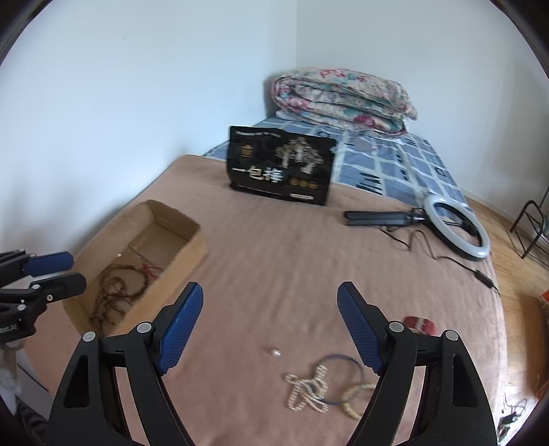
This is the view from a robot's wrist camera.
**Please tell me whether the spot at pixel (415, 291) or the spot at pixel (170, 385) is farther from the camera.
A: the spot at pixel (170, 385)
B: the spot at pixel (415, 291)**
B

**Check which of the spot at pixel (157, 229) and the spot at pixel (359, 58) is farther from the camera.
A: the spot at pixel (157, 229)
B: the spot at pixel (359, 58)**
B

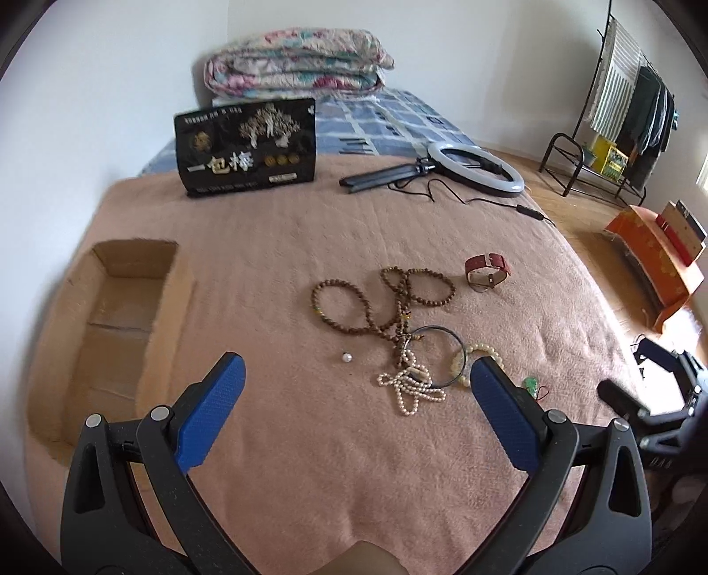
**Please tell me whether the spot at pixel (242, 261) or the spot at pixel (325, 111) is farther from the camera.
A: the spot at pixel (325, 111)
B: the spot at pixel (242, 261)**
A

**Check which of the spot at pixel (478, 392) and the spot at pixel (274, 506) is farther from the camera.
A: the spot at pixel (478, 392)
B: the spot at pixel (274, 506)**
B

